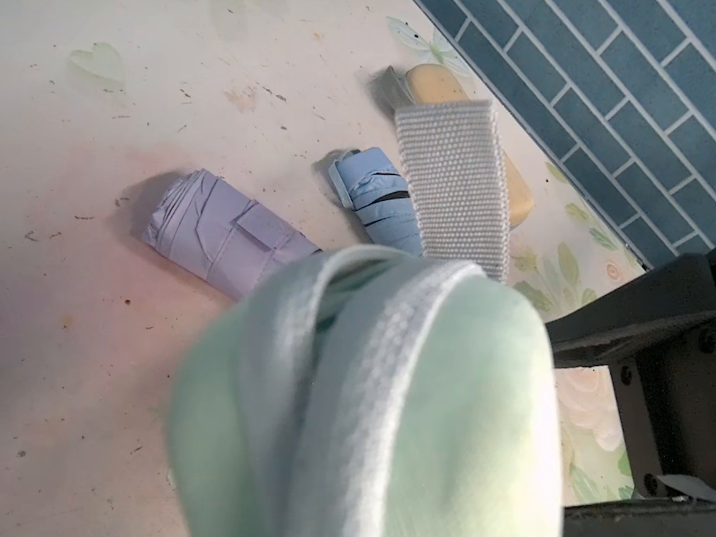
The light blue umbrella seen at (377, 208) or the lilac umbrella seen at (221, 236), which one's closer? the lilac umbrella
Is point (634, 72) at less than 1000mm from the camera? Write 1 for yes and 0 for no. 1
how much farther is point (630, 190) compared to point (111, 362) 323mm
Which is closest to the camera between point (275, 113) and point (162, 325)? point (162, 325)
